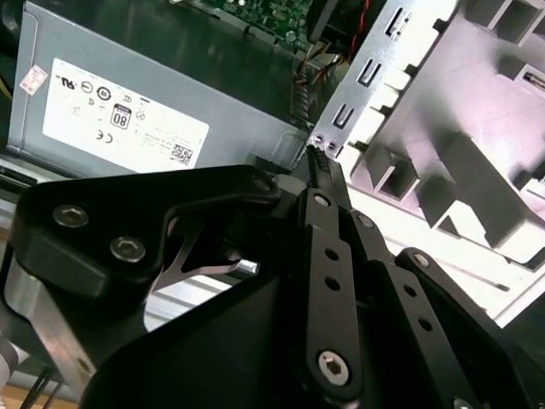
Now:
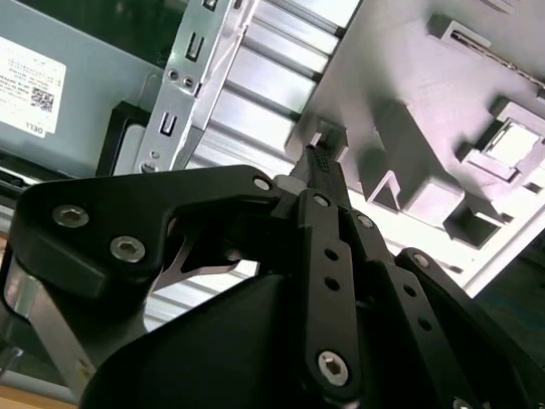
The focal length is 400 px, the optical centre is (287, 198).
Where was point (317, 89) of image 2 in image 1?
[387, 123]
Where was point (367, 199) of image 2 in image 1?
[432, 226]
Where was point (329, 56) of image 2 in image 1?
[400, 92]
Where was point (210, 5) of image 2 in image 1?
[365, 82]
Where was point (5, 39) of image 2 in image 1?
[157, 103]
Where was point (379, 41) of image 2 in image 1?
[450, 79]
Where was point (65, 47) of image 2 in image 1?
[212, 110]
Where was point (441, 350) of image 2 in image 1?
on the gripper
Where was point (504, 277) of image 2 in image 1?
hidden
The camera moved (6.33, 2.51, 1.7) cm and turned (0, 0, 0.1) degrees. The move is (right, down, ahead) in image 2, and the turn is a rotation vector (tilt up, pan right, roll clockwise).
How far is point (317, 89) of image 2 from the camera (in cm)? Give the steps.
In image 1: (387, 123)
Lens distortion: small
Without the rotation = (387, 123) rotated by (0, 0, -0.1) degrees = (387, 123)
Parallax in x = 387 - 317 = 70 px
Pixels from centre = 387 - 287 = 100 px
Depth = (focal length * move right - pixels from centre * move ahead) / parallax = (400 * 6.33 - 100 * 1.7) / 70 = (2532 - 170) / 70 = 2362 / 70 = 33.7 cm
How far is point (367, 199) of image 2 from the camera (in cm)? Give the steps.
In image 1: (432, 226)
Lens distortion: small
Without the rotation = (432, 226) rotated by (0, 0, -0.1) degrees = (432, 226)
Parallax in x = 432 - 367 = 65 px
Pixels from centre = 432 - 287 = 145 px
Depth = (focal length * move right - pixels from centre * move ahead) / parallax = (400 * 6.33 - 145 * 1.7) / 65 = (2532 - 246.5) / 65 = 2285.5 / 65 = 35.2 cm
